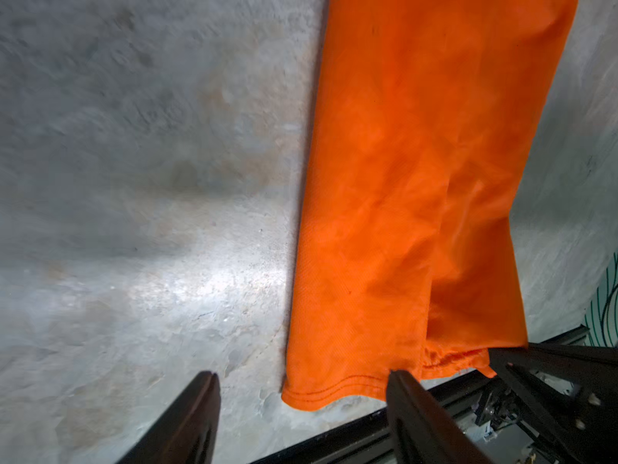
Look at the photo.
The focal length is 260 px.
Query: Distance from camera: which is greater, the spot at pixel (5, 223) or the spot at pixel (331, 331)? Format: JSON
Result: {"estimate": "spot at pixel (331, 331)"}
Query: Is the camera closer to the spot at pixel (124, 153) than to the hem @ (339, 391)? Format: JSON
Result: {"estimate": true}
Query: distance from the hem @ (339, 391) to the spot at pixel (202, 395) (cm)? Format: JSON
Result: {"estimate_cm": 15.4}
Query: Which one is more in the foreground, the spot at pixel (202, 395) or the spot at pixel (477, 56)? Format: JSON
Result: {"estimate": "spot at pixel (202, 395)"}
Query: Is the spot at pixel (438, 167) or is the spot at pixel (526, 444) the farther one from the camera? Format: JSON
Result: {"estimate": "spot at pixel (526, 444)"}
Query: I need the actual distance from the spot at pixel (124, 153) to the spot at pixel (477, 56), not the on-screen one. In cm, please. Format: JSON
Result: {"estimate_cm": 21.3}
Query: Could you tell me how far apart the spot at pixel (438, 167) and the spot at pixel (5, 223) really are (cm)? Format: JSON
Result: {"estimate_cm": 22.6}
